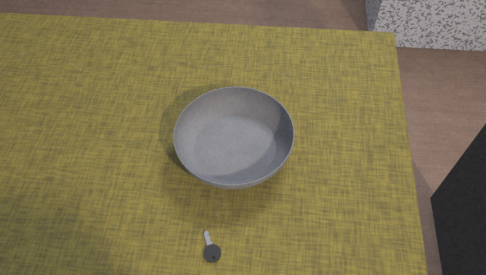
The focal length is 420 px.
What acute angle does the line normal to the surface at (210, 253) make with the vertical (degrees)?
1
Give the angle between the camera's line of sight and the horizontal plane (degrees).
55
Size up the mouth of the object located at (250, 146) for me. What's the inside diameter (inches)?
6.3
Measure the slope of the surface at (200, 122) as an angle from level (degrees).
36
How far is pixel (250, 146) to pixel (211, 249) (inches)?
6.1
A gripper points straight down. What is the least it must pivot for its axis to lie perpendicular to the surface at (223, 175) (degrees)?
0
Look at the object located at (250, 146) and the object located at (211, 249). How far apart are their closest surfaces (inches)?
2.2
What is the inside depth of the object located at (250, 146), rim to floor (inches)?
1.4
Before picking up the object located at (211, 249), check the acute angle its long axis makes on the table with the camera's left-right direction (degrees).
54
